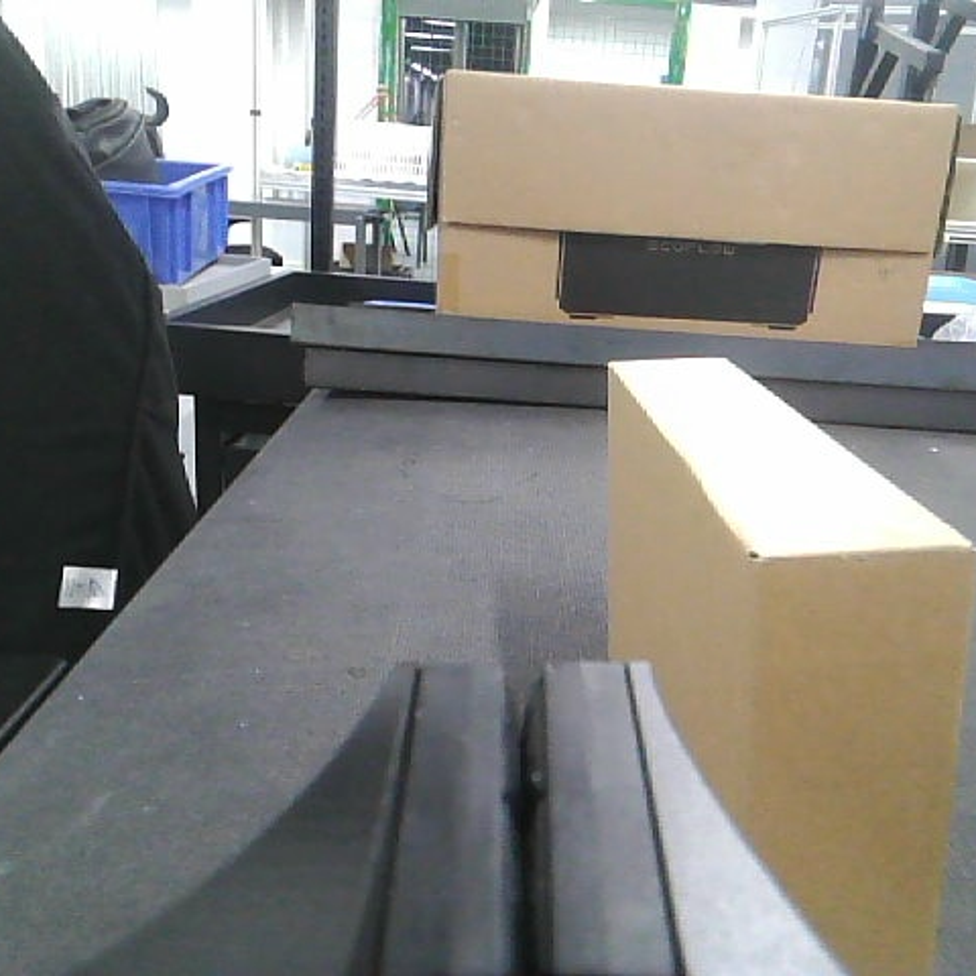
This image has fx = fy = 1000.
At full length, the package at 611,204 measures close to 47 cm.
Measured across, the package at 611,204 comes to 22 cm.
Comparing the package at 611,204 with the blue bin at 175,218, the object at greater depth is the blue bin.
